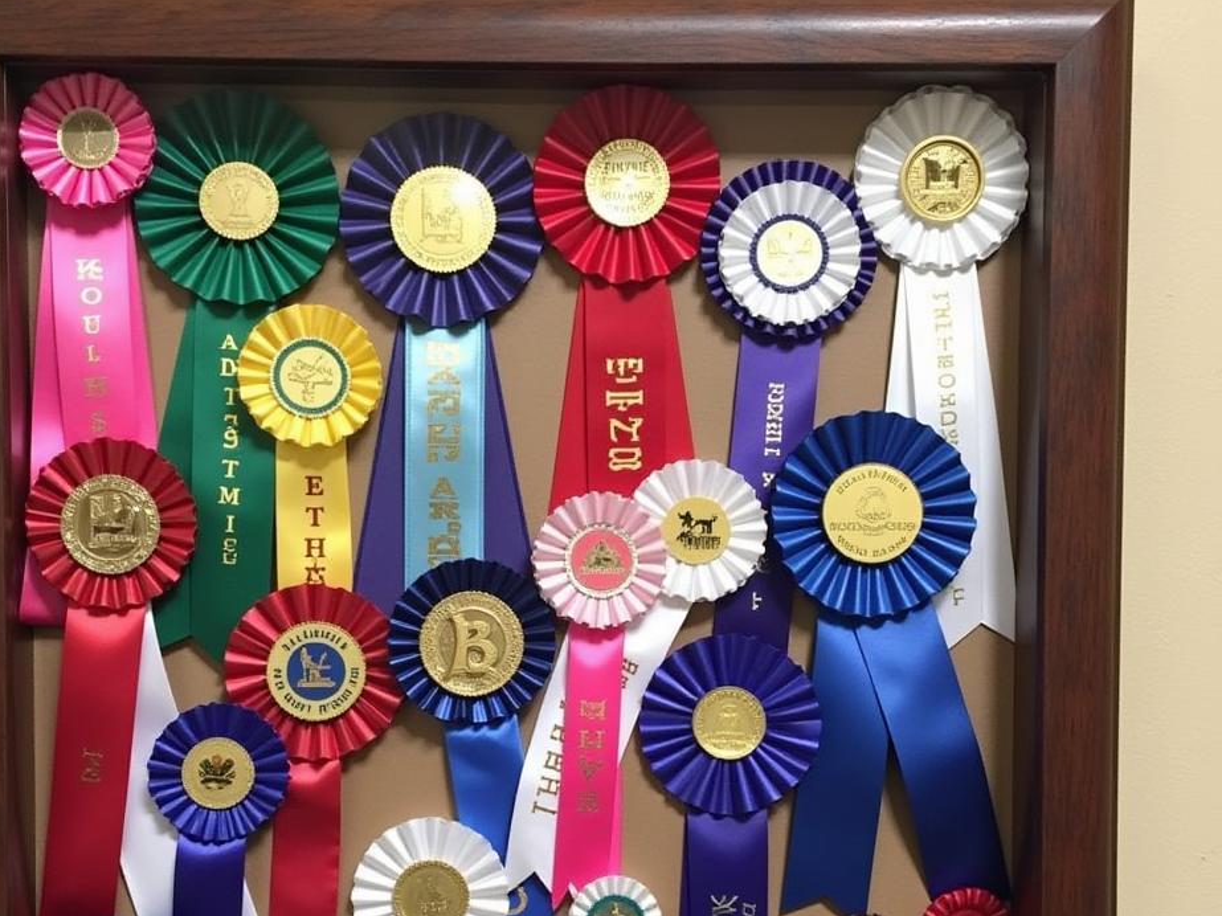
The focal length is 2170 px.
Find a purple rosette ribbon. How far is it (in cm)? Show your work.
Location: (442, 344)
Edges: (389, 608), (442, 113)
Size in pixels = sqrt((442 - 389)**2 + (608 - 113)**2) = 498 px
Real size ~ 27.0 cm
Distance = focal length * real size / size in pixels = 2170 * 27.0 / 498 = 117.7 cm
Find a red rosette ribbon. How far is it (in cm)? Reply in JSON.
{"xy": [318, 728], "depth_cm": 117.8}
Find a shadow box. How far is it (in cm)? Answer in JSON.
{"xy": [1009, 687], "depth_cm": 118.6}
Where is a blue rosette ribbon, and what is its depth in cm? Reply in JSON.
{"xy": [490, 778], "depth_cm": 118.3}
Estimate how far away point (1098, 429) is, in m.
1.142
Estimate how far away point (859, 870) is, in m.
1.184
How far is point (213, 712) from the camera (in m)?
1.170
